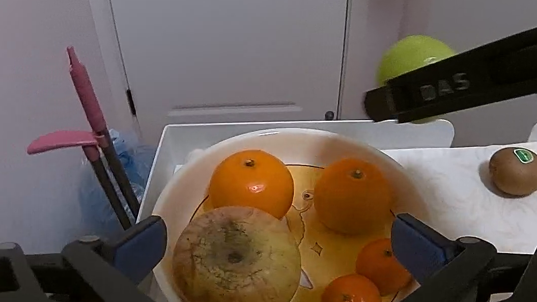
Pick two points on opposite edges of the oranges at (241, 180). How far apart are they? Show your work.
True span ≈ 5.7 cm
Opposite edges: (212, 176), (294, 188)
Span in pixels = √((294 − 212)² + (188 − 176)²) = 83 px
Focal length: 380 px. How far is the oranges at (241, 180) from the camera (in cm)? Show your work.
Depth = focal length × true span / span in pixels = 380 × 5.7 / 83 = 26.1 cm
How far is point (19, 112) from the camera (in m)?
0.693
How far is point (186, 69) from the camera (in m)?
1.222
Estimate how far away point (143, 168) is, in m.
0.815
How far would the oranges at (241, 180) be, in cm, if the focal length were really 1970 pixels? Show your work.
Depth = focal length × true span / span in pixels = 1970 × 5.7 / 83 = 135.3 cm
